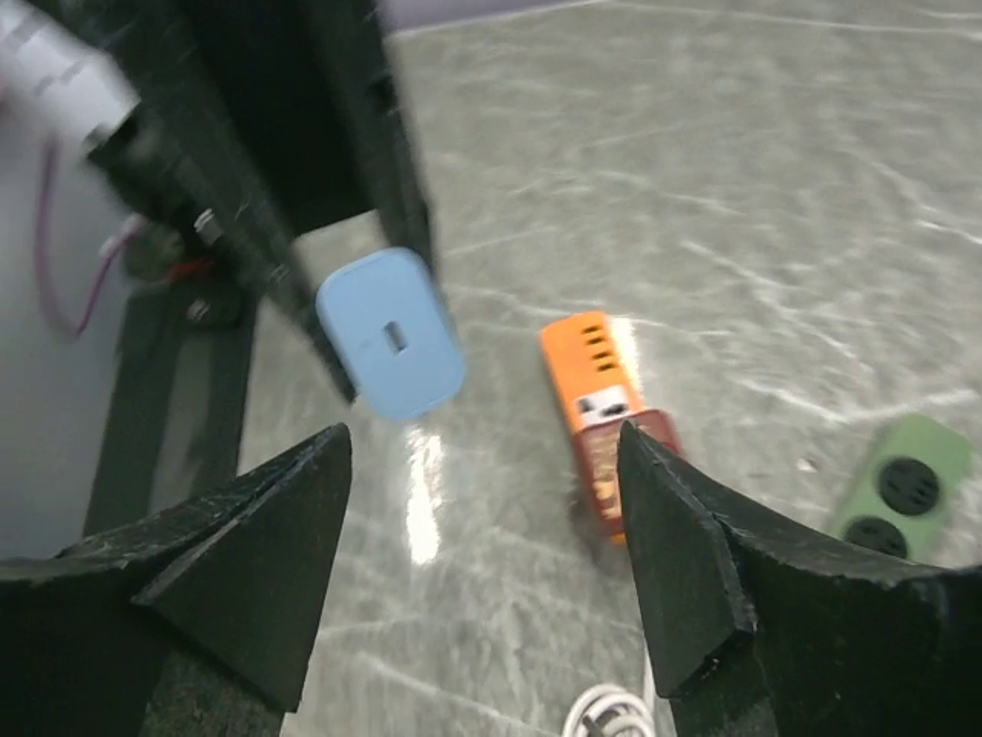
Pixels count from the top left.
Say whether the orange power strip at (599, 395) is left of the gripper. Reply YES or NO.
NO

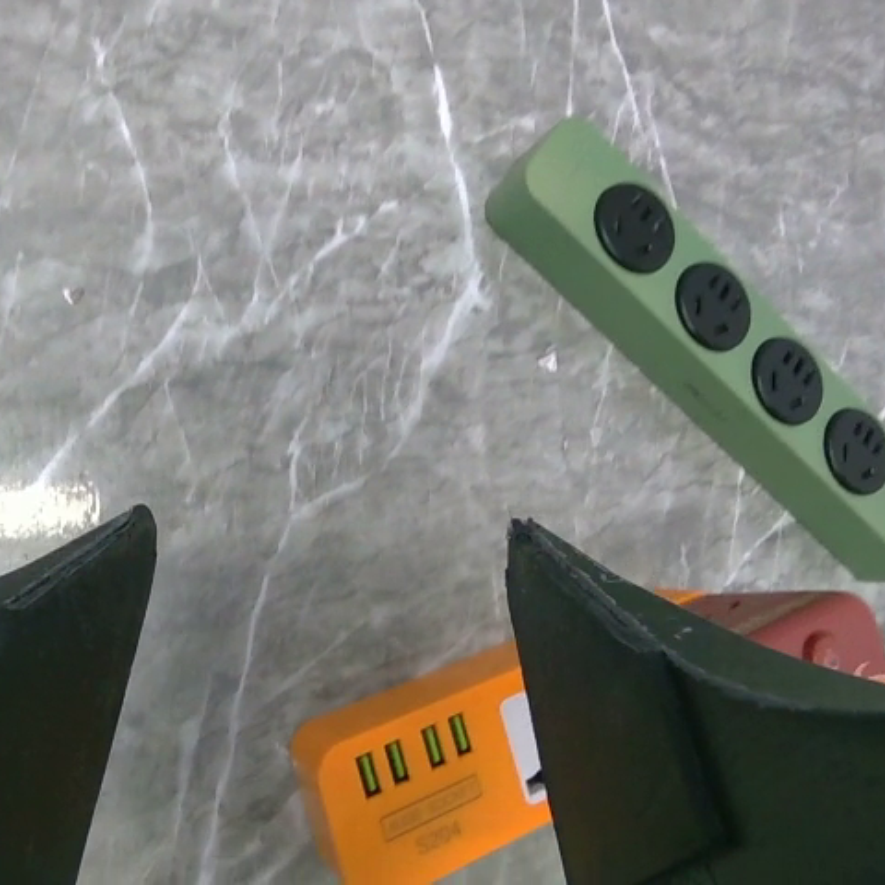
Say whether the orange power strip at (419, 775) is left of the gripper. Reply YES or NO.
NO

